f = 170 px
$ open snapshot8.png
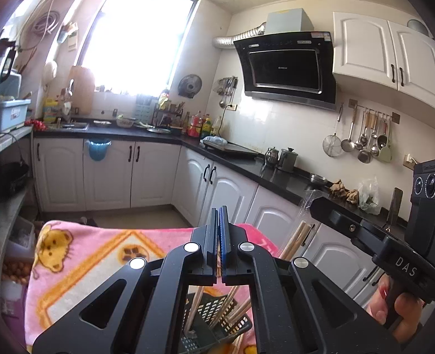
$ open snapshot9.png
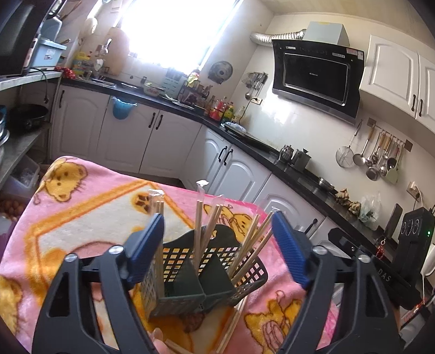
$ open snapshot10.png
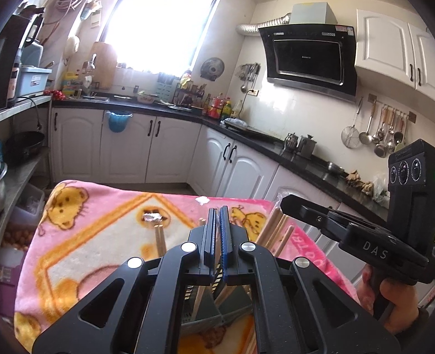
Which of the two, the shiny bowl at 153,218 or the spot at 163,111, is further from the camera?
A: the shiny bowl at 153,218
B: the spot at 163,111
B
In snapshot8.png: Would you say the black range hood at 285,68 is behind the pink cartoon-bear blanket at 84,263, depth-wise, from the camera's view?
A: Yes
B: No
A
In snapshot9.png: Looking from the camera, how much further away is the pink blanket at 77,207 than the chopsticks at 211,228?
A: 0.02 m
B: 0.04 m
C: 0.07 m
C
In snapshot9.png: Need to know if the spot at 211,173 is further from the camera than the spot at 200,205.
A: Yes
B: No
A
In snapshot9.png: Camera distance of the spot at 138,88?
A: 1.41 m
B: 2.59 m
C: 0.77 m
A
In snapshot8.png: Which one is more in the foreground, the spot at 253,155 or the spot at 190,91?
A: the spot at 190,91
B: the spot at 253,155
B
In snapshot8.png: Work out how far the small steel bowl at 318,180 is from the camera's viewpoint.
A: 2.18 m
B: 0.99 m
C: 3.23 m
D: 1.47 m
B
